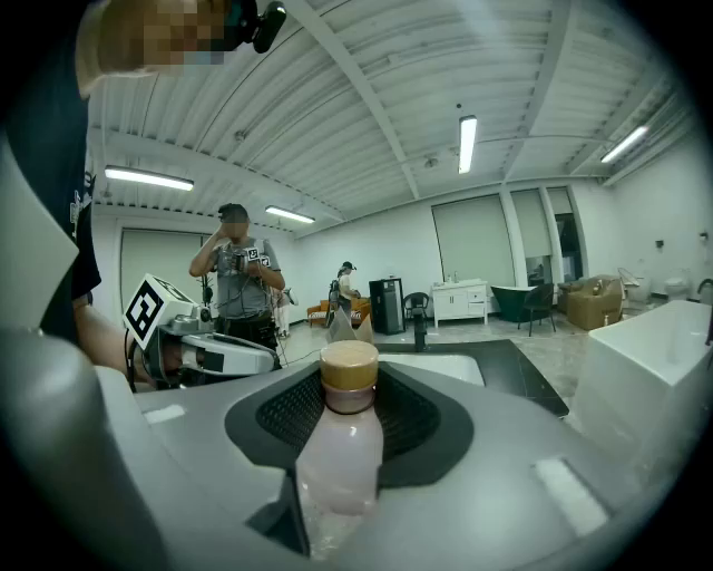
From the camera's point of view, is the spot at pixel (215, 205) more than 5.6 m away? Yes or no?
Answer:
no
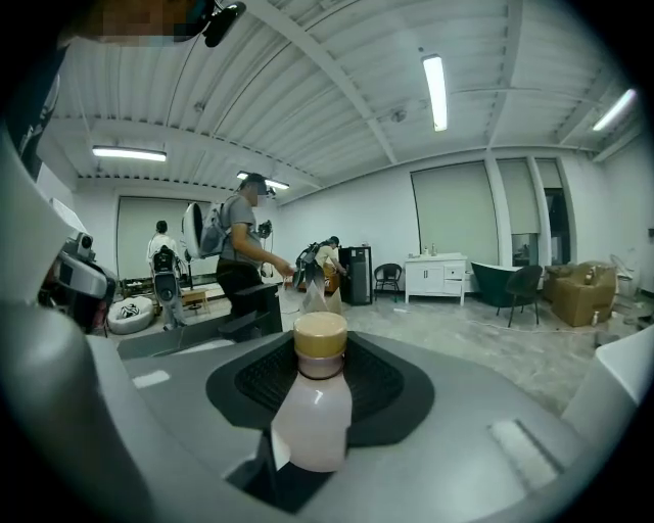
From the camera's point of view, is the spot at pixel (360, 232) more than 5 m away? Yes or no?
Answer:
no
